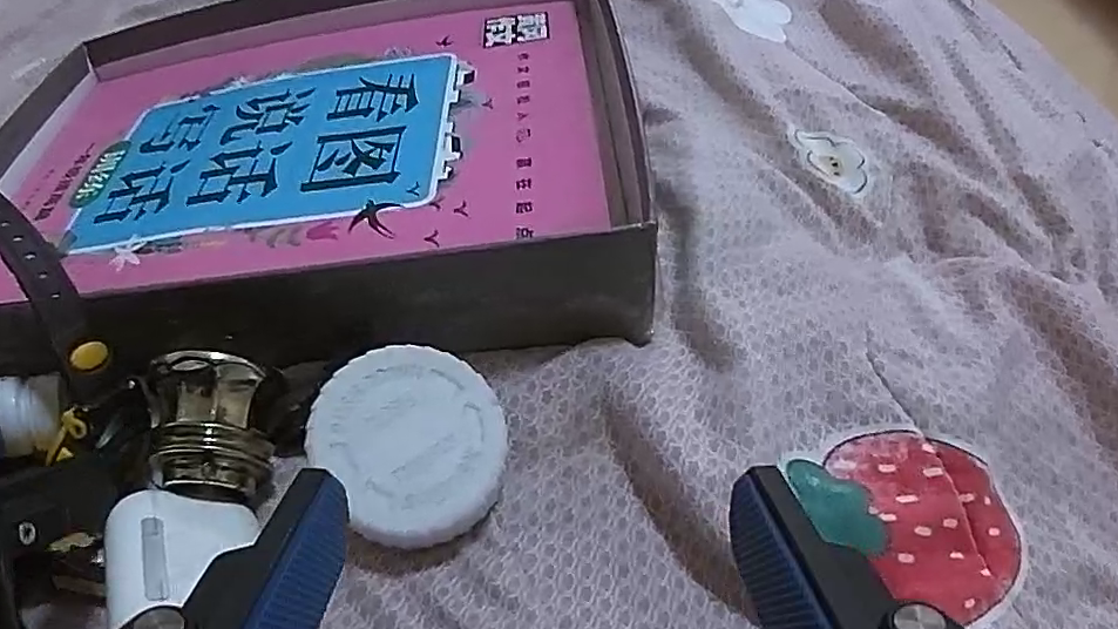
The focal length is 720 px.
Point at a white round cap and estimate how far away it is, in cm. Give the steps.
Location: (405, 427)
Opposite edges: (357, 358), (468, 529)
Span in the image = sqrt((468 - 357)**2 + (529 - 358)**2) = 204 px
Physical span ~ 5.0 cm
Distance from the camera = focal length * physical span / span in the image = 720 * 5.0 / 204 = 17.6 cm
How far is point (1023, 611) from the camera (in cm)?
14.0
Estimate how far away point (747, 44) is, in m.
0.30
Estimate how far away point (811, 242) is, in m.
0.23
